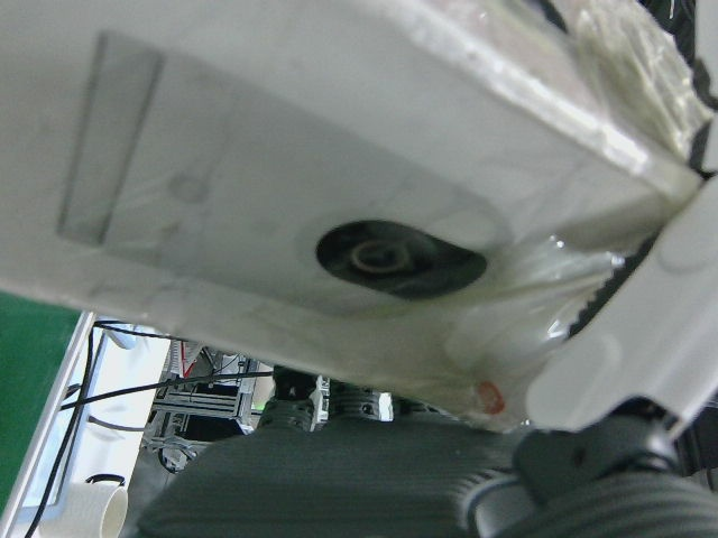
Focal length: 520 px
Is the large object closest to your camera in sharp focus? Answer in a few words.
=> No, it's rather blurry
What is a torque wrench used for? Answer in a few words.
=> Tightening bolts to a set torque
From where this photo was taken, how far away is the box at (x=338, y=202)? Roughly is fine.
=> ~9cm
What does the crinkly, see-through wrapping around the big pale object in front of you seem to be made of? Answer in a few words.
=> Clear plastic film
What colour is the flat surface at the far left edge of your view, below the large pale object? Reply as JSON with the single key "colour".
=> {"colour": "green"}
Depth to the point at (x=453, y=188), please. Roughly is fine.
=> ~9cm
